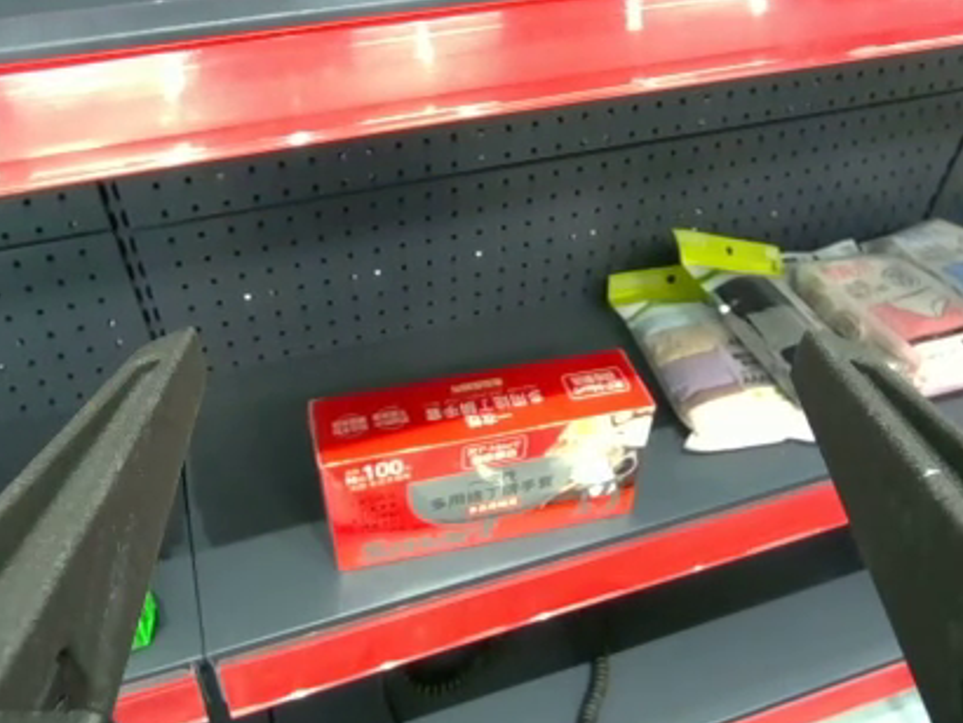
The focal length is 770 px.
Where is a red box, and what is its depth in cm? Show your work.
Position in the image: (470, 458)
Endpoints: (324, 486), (649, 421)
Apparent span = √((649 − 324)² + (486 − 421)²) = 331 px
Real span ≈ 23.1 cm
Depth = focal length × real span / apparent span = 770 × 23.1 / 331 = 53.7 cm
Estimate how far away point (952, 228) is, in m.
0.827
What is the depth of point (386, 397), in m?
0.546
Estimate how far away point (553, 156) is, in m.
0.706
